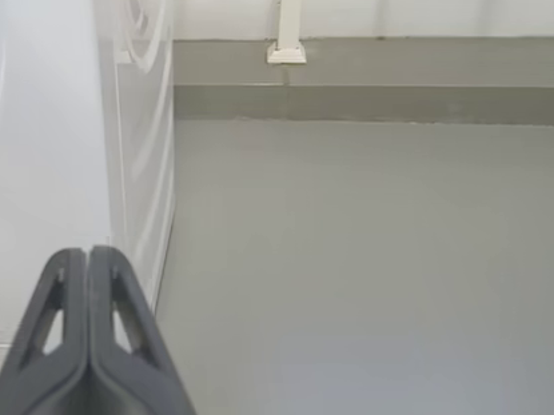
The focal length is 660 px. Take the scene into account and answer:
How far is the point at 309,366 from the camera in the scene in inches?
29.59

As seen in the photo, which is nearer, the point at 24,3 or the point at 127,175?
the point at 24,3

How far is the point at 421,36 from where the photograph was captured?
138.1 cm

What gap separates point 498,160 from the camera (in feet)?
3.791

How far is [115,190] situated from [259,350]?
0.347 m

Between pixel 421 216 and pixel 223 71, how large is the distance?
46.1 cm

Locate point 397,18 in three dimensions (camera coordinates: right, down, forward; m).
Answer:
(0.218, -0.361, 1.352)

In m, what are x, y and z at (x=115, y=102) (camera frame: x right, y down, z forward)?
(-0.110, -0.074, 0.454)

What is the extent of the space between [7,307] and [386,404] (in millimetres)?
387

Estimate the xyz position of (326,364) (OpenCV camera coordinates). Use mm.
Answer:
(46, 163, 755)

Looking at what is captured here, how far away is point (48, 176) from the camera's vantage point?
17.71 inches

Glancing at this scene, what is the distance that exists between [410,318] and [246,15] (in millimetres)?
703

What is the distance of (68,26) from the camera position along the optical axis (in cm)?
38.9

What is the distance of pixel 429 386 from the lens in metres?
0.746

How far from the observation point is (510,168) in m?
1.135

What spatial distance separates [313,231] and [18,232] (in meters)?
0.540

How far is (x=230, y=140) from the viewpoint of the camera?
1.179 meters

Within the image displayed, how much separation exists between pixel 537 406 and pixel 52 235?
0.505 metres

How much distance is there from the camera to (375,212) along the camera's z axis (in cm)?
101.4
